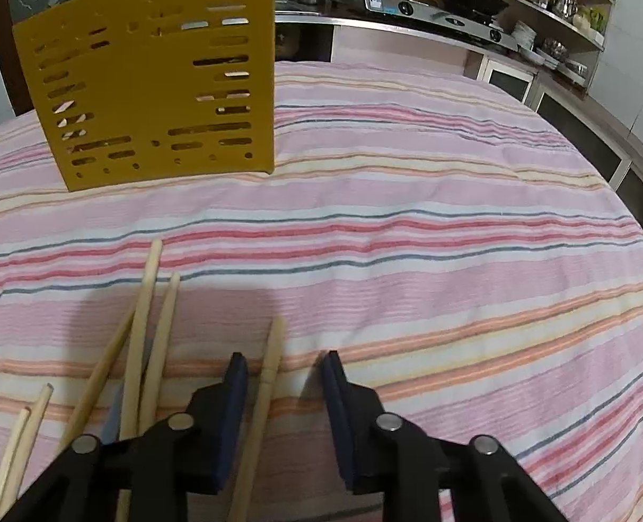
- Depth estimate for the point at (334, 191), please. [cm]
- 18.9 cm
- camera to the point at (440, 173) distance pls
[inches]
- 8.6 in
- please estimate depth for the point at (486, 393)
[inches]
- 4.7 in
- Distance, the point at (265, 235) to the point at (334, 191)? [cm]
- 5.3 cm
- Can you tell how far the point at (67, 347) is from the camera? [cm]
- 10.9 cm
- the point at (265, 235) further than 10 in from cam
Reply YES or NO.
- NO
